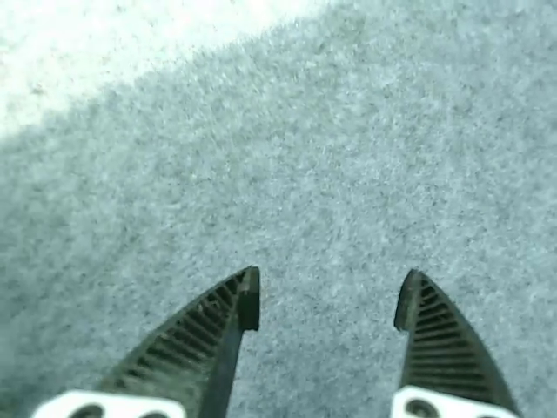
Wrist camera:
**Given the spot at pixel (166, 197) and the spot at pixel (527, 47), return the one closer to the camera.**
The spot at pixel (166, 197).

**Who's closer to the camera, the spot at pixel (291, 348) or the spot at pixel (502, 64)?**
The spot at pixel (291, 348).

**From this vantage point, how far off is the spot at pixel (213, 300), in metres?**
0.108 metres.

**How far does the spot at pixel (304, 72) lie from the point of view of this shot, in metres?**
0.168 metres.

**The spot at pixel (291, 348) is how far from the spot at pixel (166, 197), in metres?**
0.071 metres.

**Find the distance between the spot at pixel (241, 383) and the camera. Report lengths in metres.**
0.135 metres.

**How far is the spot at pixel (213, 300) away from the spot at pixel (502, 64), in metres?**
0.174 metres.

